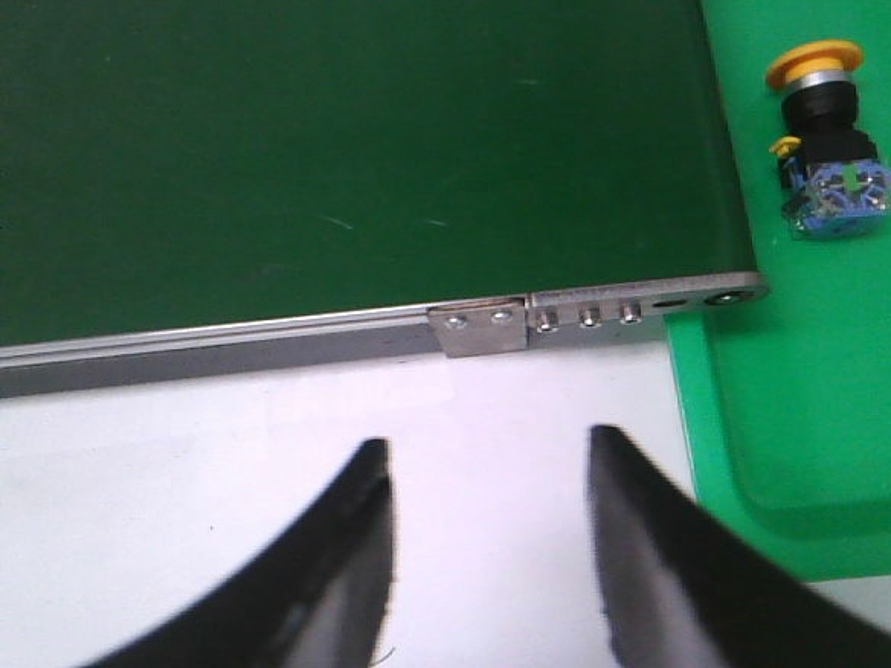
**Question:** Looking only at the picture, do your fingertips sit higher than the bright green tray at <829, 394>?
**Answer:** No.

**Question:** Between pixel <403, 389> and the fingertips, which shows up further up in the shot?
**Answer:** In the shot, pixel <403, 389> appears further up.

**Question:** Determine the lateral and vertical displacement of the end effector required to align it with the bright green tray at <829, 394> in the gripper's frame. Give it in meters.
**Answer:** You'd move 0.132 m to the right and 0.074 m down.

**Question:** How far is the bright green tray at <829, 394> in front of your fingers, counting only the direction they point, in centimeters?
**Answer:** I'd say 16.7 cm.

